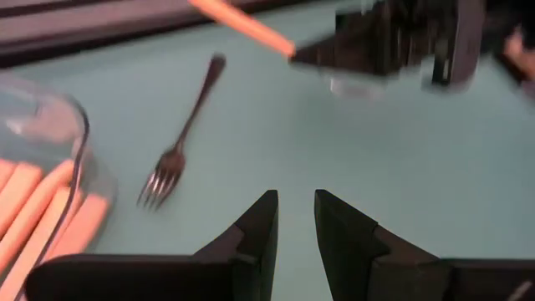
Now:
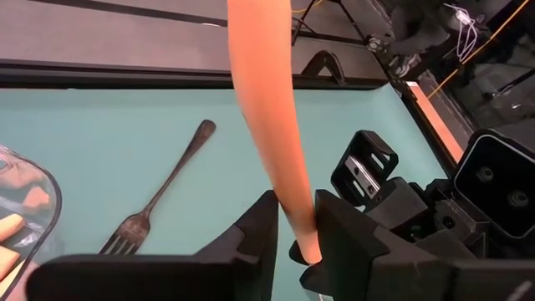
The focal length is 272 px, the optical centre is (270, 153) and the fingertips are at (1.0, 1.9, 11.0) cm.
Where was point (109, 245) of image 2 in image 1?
[152, 181]
